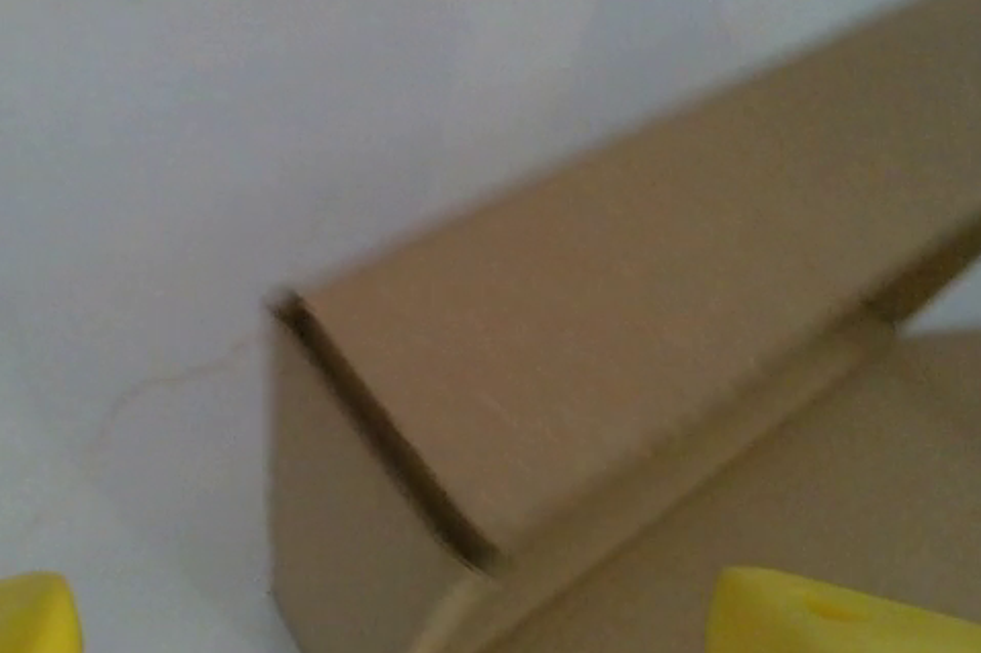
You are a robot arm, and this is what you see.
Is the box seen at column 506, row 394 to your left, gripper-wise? nope
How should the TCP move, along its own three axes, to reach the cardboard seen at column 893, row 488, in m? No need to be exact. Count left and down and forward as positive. (-0.19, 0.11, 0.17)
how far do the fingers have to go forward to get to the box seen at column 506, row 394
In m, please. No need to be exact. 0.03
